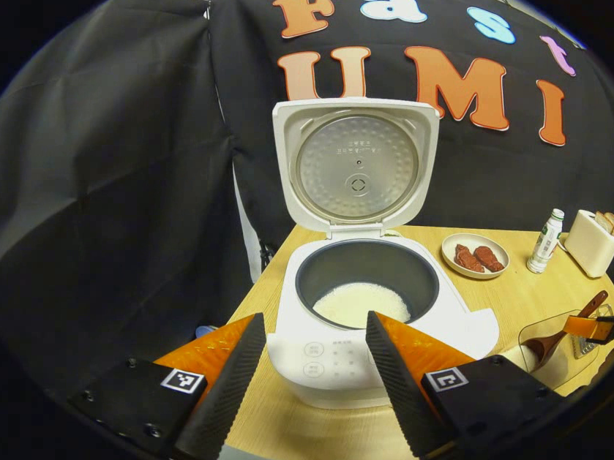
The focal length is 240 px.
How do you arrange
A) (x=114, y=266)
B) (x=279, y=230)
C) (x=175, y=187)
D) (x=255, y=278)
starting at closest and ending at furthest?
(x=114, y=266) → (x=175, y=187) → (x=279, y=230) → (x=255, y=278)

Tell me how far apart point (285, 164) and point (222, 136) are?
2.280ft

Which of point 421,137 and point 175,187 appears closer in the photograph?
point 421,137

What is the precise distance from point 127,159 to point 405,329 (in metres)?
0.693

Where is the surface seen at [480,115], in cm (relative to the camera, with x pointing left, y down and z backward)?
(-50.8, -38.2, -46.9)

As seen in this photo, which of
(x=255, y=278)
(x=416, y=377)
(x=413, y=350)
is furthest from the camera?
(x=255, y=278)

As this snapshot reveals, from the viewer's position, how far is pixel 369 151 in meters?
0.322

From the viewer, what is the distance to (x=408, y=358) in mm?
85

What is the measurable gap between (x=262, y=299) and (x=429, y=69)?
0.861 m

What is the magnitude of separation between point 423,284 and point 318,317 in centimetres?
17.5

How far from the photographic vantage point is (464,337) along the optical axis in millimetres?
157

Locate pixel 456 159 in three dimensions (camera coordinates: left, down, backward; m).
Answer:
(-0.445, -0.238, -0.569)

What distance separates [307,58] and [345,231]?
0.725 meters

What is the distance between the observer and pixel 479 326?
0.525ft

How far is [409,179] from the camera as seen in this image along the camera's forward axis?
347mm

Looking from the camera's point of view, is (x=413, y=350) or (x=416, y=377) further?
(x=413, y=350)

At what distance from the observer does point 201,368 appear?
78 millimetres

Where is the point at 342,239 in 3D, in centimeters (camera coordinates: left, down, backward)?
(-6.1, 1.9, -40.6)

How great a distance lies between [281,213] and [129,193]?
65.6 cm

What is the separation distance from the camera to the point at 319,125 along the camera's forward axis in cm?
30.0

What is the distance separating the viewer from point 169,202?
0.655 meters

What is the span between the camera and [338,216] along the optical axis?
40.5cm

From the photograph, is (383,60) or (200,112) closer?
(383,60)
